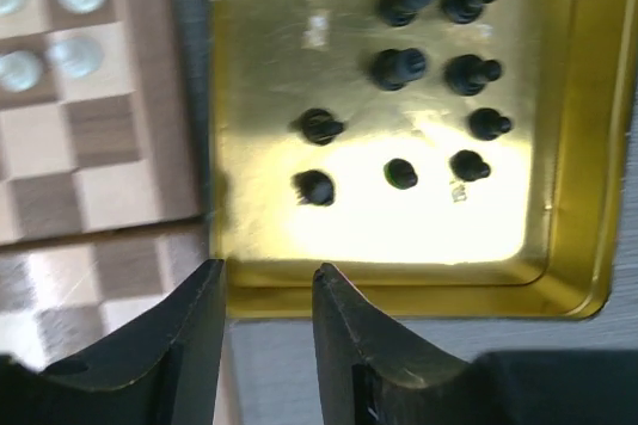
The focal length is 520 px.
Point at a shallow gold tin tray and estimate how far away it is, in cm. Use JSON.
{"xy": [495, 246], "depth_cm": 26.2}
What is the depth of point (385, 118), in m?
0.250
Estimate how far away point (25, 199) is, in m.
0.229
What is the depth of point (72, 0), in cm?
20.7
